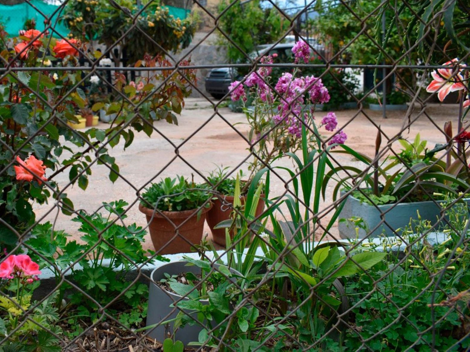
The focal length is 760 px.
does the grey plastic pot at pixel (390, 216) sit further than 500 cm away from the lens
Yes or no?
No

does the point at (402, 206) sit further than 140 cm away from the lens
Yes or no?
Yes

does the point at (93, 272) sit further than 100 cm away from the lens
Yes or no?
Yes

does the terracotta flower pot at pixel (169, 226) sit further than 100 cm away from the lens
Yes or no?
Yes

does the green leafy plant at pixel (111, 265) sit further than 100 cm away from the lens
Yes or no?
Yes

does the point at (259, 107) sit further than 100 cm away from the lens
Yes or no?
Yes

